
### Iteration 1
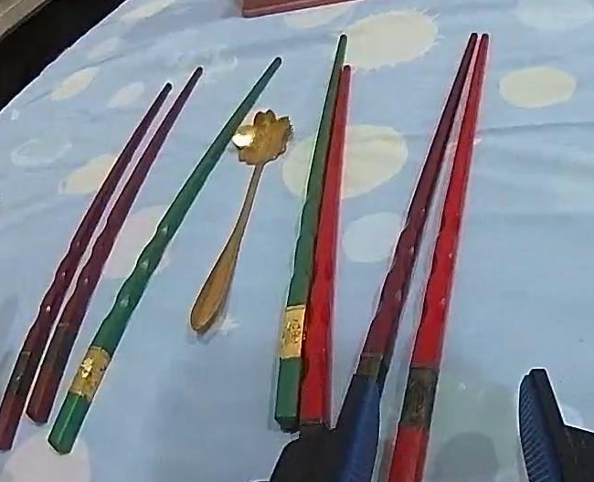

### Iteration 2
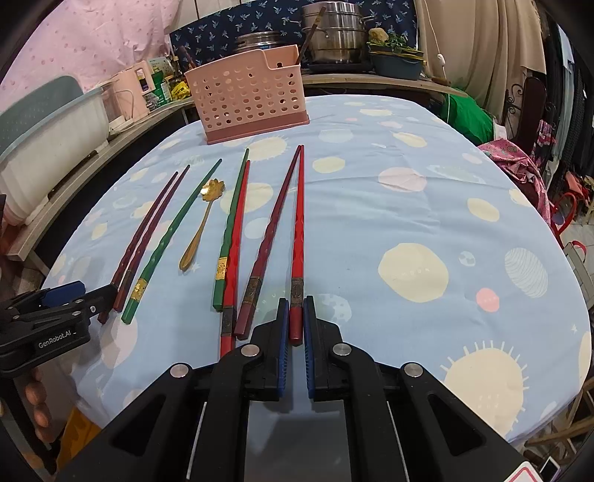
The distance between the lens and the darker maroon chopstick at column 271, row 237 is 17 cm.
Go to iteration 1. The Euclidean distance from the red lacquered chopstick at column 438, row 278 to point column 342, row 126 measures 10 cm.
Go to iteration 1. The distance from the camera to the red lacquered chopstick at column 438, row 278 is 17 cm.
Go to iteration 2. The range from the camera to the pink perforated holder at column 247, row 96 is 30 cm.
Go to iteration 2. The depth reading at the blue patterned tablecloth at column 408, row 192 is 18 cm.
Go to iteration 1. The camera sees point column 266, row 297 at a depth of 19 cm.
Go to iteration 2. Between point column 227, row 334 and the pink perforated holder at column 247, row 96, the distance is 34 cm.
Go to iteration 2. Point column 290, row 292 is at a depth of 14 cm.
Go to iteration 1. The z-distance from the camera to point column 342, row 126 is 25 cm.
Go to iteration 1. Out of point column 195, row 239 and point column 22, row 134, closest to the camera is point column 195, row 239.
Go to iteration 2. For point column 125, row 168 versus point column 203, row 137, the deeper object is point column 125, row 168.
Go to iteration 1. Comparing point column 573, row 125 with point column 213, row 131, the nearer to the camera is point column 573, row 125.
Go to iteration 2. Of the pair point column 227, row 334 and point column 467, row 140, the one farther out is point column 467, row 140.
